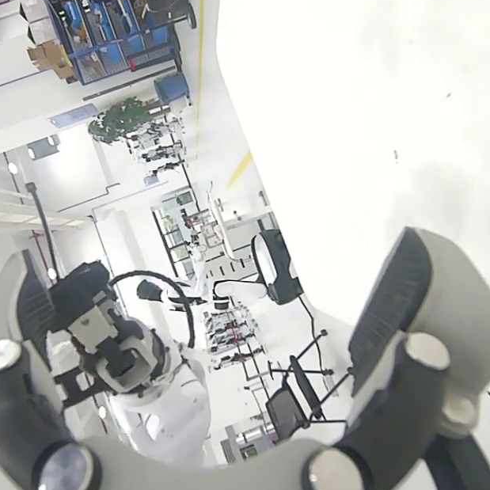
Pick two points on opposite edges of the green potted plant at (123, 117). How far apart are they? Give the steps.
Real size ≈ 113.9 cm
Edge pixels: (93, 138), (146, 103)
Size in the image = √((146 - 93)² + (138 - 103)²) = 64 px
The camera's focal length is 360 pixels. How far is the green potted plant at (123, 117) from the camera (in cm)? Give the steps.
Depth = focal length · real size / size in the image = 360 · 113.9 / 64 = 640.7 cm
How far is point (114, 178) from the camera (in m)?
7.428
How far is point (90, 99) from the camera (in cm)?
551.9
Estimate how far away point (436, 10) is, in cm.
21.0
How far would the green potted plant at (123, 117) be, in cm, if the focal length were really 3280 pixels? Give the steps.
Depth = focal length · real size / size in the image = 3280 · 113.9 / 64 = 5837.4 cm
